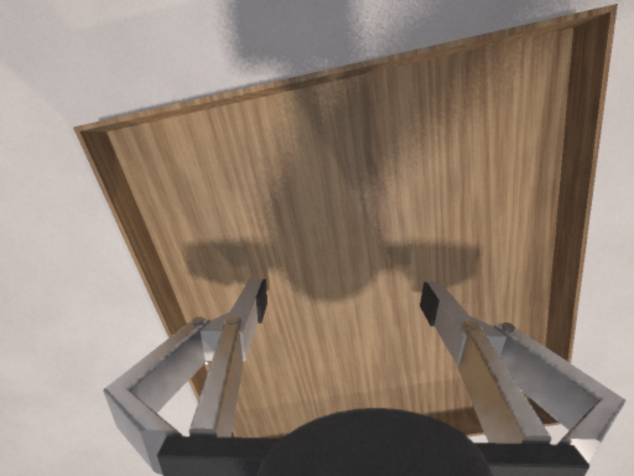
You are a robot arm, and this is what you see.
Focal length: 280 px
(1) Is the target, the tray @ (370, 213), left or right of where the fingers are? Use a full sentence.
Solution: To line up with the tray @ (370, 213), the gripper must shift right.
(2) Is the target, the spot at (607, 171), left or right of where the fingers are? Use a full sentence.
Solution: To line up with the spot at (607, 171), the gripper must shift right.
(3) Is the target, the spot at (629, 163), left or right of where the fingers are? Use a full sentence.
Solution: To line up with the spot at (629, 163), the gripper must shift right.
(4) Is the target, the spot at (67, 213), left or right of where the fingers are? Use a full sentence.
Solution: To line up with the spot at (67, 213), the gripper must shift left.
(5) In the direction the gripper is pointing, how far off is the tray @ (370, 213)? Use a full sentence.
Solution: Depth-wise, along the approach, the tray @ (370, 213) lies in front of the fingers by 1.4 centimetres.
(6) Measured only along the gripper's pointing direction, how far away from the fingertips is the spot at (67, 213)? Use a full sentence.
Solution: Along where the gripper points, the separation between its tips and the spot at (67, 213) is 1.4 centimetres.
